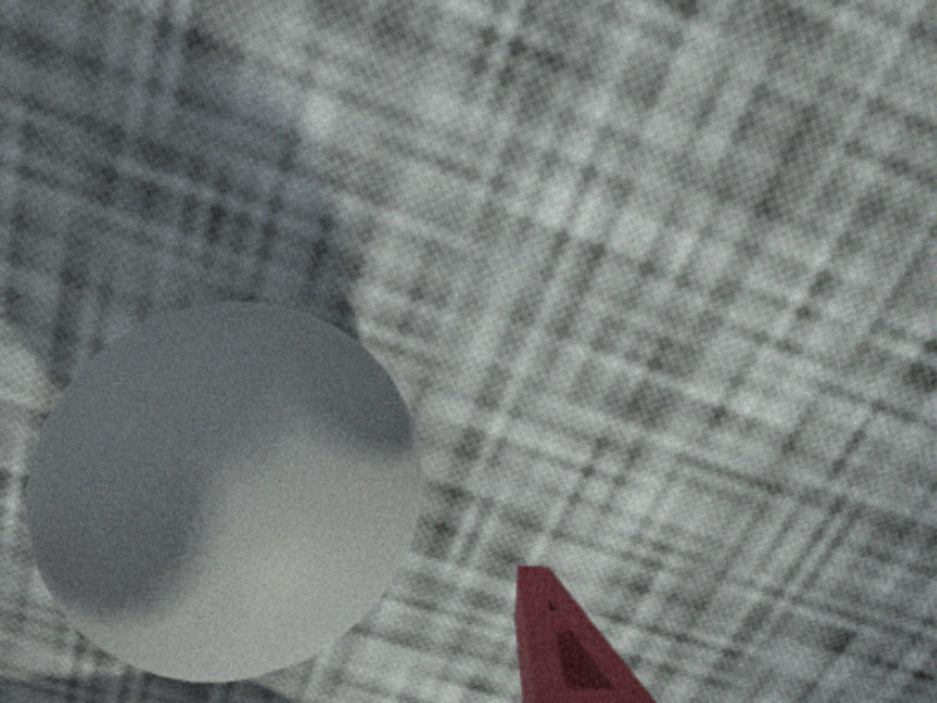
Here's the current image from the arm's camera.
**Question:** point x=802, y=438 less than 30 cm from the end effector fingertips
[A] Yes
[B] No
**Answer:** [A] Yes

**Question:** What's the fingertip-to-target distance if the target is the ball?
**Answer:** 1.6 cm

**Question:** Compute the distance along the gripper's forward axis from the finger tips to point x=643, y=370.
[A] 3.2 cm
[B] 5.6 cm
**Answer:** [B] 5.6 cm

